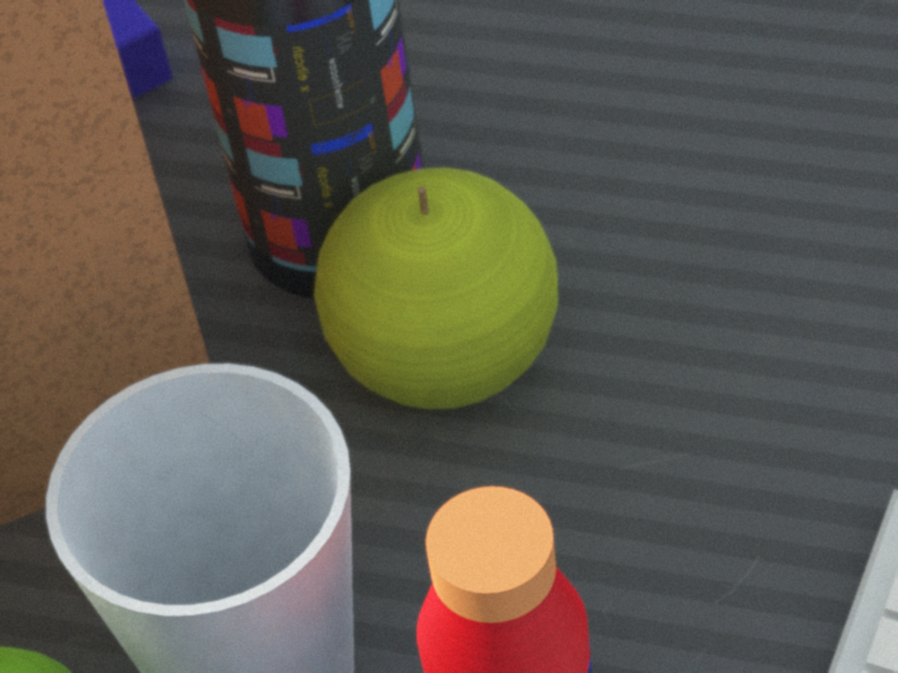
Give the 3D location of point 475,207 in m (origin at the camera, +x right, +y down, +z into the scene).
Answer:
(0.008, -0.040, 0.639)

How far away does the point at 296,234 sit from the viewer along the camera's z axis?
0.689 metres

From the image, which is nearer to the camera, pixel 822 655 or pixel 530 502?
pixel 530 502

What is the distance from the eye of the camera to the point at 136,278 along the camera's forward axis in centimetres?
61.3

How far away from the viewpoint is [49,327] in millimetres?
612

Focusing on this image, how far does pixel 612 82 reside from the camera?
769 millimetres

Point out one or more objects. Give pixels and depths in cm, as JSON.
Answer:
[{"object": "cup", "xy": [211, 523], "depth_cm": 60.9}]

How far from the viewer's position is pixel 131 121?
569mm

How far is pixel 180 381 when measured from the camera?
56.9 cm

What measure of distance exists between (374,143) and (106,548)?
0.167m

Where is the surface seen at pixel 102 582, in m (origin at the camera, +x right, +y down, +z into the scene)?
(-0.095, 0.068, 0.567)

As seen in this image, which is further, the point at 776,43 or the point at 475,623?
the point at 776,43

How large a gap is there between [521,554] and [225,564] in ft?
0.535

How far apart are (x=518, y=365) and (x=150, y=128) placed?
0.205 m

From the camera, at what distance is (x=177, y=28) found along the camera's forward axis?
811 mm

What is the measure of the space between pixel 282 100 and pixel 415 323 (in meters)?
0.082

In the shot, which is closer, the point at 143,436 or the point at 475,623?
the point at 475,623

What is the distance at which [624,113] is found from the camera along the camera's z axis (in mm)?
758
